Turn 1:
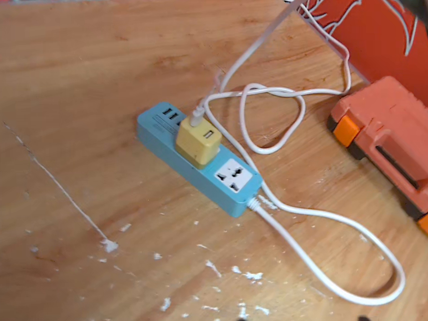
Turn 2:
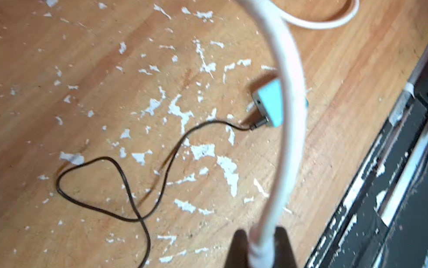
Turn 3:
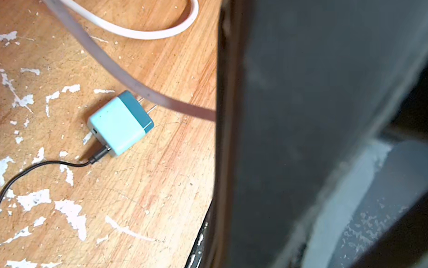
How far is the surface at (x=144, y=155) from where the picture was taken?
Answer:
31.5cm
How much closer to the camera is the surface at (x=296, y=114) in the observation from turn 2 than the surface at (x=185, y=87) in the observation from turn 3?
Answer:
28.0cm
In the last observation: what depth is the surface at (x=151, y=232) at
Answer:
30.0cm
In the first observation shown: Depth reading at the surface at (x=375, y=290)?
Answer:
34.2cm
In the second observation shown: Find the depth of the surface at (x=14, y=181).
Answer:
27.8cm
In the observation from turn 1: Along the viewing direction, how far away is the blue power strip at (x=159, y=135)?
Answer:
38.6cm
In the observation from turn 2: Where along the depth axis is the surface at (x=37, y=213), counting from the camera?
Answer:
27.9cm
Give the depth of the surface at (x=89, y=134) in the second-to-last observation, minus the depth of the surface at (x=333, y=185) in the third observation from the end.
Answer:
-13.8cm
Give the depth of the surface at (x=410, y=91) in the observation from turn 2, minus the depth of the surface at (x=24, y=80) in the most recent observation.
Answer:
6.5cm
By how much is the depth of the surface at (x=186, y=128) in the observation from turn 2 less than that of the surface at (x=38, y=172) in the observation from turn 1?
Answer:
7.1cm
